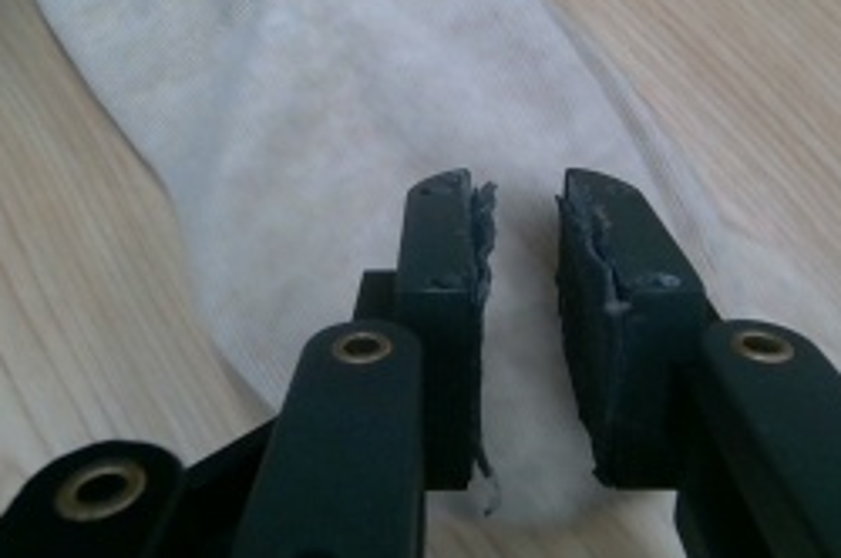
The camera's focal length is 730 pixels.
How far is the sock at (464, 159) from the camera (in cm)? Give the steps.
Physical span ~ 9.1 cm
Endpoints: (230, 365), (594, 46)
Apparent span = sqrt((594 - 230)**2 + (365 - 46)**2) = 484 px
Depth = focal length * physical span / apparent span = 730 * 9.1 / 484 = 13.7 cm
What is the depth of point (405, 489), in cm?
5.4
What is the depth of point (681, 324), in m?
0.07
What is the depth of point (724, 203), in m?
0.13
